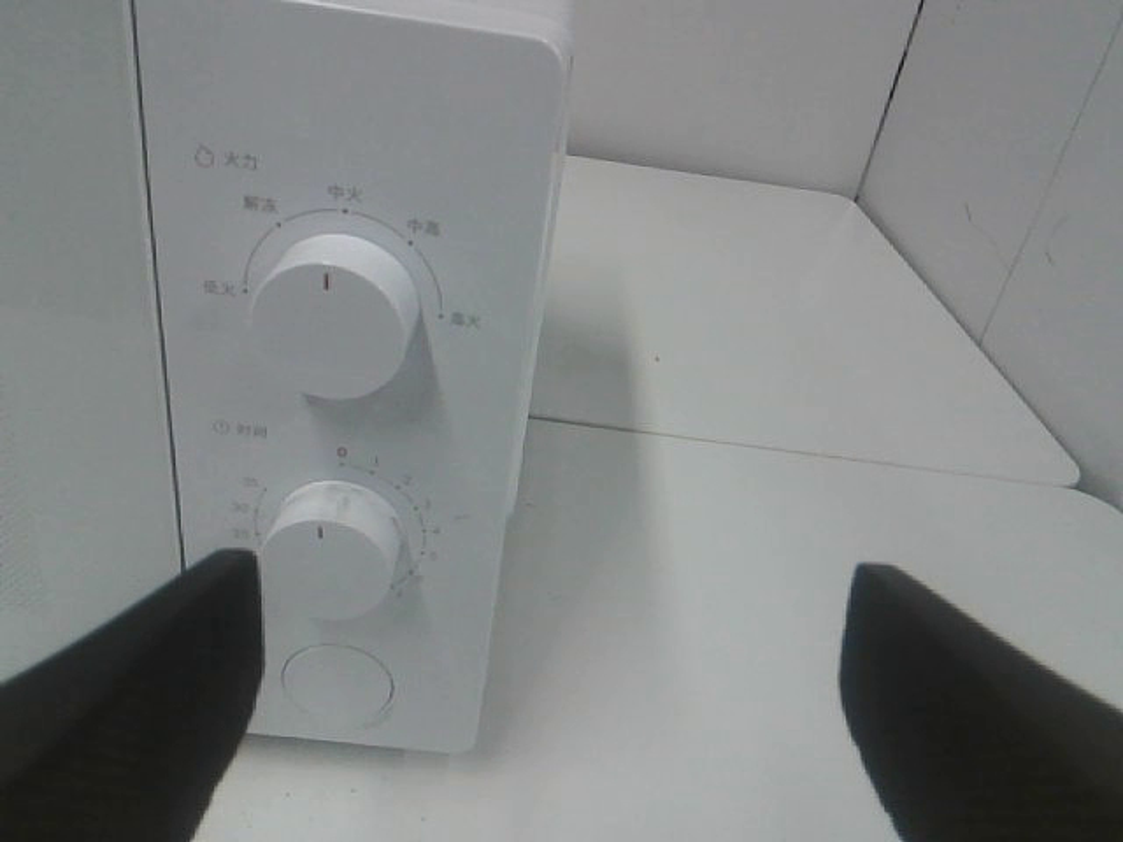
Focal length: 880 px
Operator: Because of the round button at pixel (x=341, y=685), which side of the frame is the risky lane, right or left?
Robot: left
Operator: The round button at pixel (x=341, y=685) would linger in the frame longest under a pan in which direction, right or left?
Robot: left
